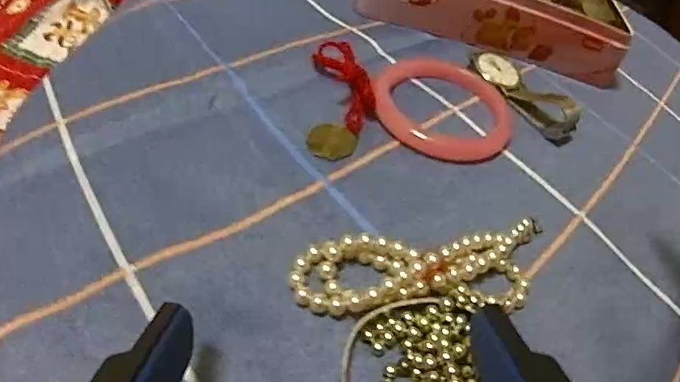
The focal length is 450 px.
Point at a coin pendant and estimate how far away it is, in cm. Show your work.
Location: (331, 138)
Opposite edges: (305, 135), (356, 147)
Size in pixels = √((356 - 305)² + (147 - 135)²) = 52 px
True size ≈ 2.4 cm
Distance from the camera = focal length · true size / size in pixels = 450 · 2.4 / 52 = 20.8 cm
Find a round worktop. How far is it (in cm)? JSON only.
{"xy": [209, 207], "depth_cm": 17.4}
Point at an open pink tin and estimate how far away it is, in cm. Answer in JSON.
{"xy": [489, 23], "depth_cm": 26.9}
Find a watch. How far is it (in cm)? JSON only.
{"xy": [519, 89], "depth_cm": 24.9}
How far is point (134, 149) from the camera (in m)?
0.185
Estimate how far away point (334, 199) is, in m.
0.189
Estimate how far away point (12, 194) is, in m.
0.157
